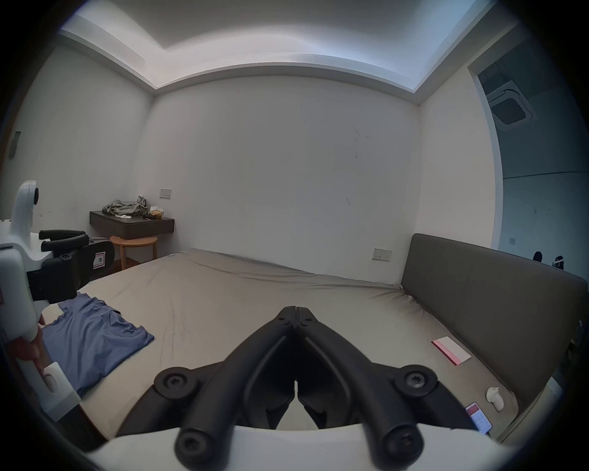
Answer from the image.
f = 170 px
**What distance is pixel (420, 121) from the camera at (metres)? No need to be exact.**
Roughly 1.2 m

**Pixel (225, 188) is how far from the camera (metres)? No need to be exact.**
Roughly 1.4 m

**Depth estimate for pixel (141, 220), please. [metres] No need to be exact.**
Roughly 1.1 m

**What's the camera depth reading for pixel (388, 95) (metres)? No need to be exact.**
Roughly 1.2 m

**What depth would a depth sensor at the camera report for pixel (395, 174) (metres)? No need to be exact.**
Roughly 1.3 m

**Camera-to-pixel (303, 265) range (metres)? No need to be exact.**
Roughly 1.5 m

